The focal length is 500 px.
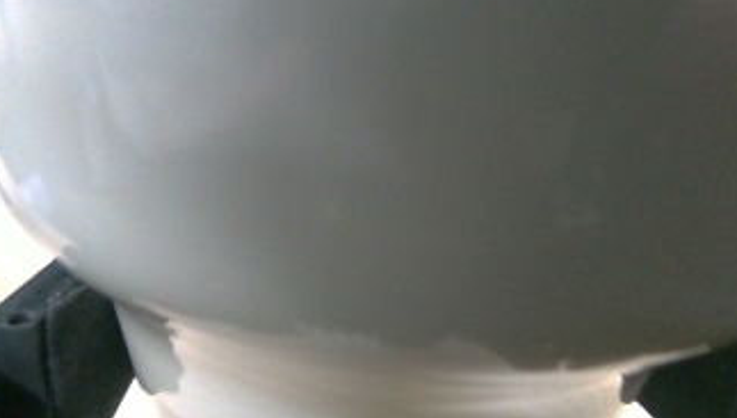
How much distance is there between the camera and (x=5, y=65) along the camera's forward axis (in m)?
0.047

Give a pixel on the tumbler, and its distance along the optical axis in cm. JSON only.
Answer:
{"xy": [354, 133], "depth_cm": 4.2}

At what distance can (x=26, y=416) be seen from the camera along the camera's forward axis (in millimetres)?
64

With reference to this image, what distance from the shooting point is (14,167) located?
5.4 centimetres

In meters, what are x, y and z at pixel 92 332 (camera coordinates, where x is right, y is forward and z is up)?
(-0.042, 0.072, -0.019)

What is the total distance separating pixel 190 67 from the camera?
42 mm

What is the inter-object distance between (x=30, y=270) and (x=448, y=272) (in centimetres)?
28.0

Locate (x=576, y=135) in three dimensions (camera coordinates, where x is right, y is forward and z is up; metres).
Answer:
(0.018, 0.044, 0.006)

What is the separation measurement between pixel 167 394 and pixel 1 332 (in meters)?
0.025

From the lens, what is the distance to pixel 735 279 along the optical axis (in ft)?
0.182

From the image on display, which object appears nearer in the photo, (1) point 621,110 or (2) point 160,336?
(1) point 621,110

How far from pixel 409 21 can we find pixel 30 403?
0.069 m

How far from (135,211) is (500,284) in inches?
1.49

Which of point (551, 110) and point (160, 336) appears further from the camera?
point (160, 336)

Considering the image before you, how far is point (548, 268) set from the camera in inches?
1.95

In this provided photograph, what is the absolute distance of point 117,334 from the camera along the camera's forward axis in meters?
0.078

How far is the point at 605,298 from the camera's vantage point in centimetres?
5.2
